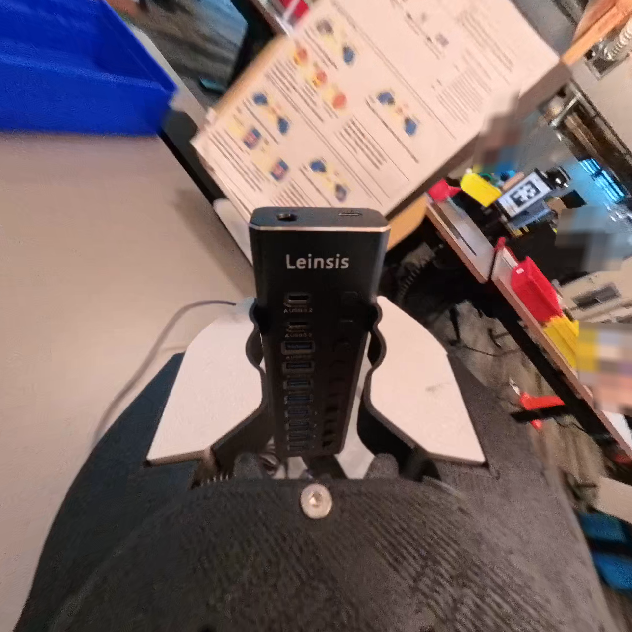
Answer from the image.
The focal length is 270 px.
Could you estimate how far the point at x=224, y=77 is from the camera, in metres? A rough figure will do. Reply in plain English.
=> From the viewpoint of this photo, the point at x=224, y=77 is 2.33 m away.
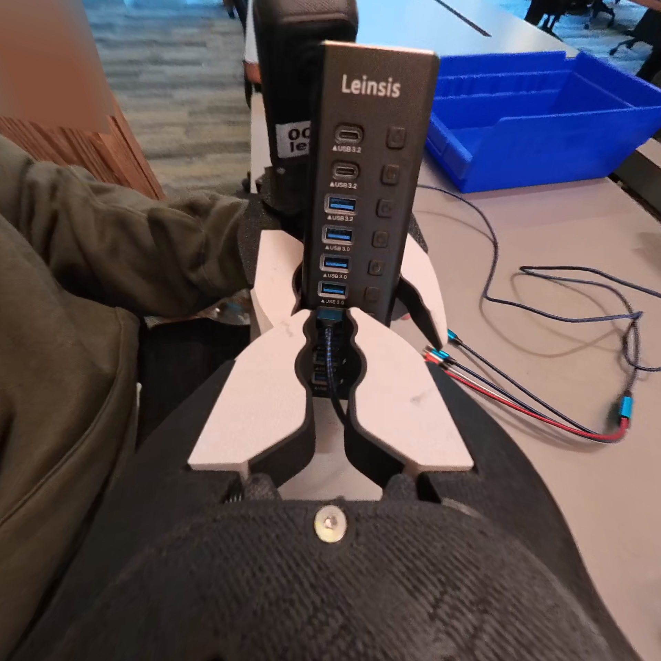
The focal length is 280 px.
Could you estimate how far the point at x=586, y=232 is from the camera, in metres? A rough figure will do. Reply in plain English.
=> From the viewpoint of this photo, the point at x=586, y=232 is 0.38 m away.
